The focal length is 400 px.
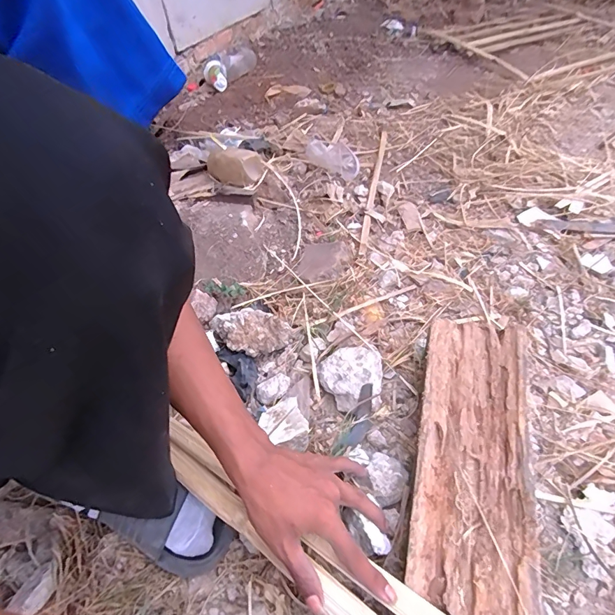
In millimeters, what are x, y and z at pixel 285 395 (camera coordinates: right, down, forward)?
(-29, 115, 520)

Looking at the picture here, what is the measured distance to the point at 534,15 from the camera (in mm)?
1832

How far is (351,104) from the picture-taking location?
1.188 m

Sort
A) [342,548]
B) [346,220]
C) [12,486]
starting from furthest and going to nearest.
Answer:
[346,220] → [12,486] → [342,548]

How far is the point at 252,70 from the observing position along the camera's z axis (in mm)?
1398

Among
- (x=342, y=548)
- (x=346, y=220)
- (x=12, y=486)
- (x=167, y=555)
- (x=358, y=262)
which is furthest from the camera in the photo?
(x=346, y=220)

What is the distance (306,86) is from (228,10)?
52.7cm

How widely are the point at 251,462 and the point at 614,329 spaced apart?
55.1 cm

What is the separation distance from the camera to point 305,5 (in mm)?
1830

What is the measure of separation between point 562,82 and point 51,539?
1.563 m

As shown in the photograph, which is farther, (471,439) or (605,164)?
(605,164)

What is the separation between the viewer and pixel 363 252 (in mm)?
705

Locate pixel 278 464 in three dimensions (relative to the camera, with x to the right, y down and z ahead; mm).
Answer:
(-27, 144, 366)

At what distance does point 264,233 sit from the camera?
76.9 centimetres

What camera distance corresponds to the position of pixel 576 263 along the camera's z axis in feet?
2.220

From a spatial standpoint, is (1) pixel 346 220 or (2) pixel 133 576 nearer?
(2) pixel 133 576

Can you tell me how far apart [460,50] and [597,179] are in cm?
93.5

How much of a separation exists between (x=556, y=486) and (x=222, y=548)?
0.368m

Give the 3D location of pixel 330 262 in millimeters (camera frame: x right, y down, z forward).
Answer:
(39, -77, 678)

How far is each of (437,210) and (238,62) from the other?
1066mm

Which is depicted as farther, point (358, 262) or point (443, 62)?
point (443, 62)

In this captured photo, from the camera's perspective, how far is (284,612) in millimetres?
380

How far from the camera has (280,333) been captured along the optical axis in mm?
572
